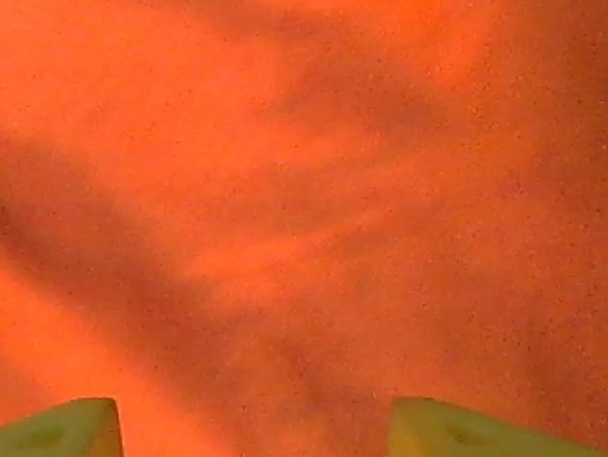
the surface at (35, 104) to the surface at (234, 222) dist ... 84 mm
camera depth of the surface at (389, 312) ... 183 mm
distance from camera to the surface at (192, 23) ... 210 mm
